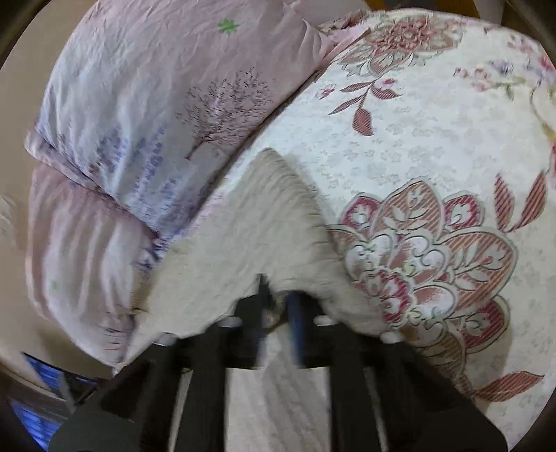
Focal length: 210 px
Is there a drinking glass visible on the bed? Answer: No, there is not.
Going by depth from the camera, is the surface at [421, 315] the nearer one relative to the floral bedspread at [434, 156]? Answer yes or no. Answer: yes
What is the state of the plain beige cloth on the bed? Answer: The plain beige cloth is loosely folded.
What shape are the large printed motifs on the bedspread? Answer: The large motifs are shaped like flowers with rounded petals.
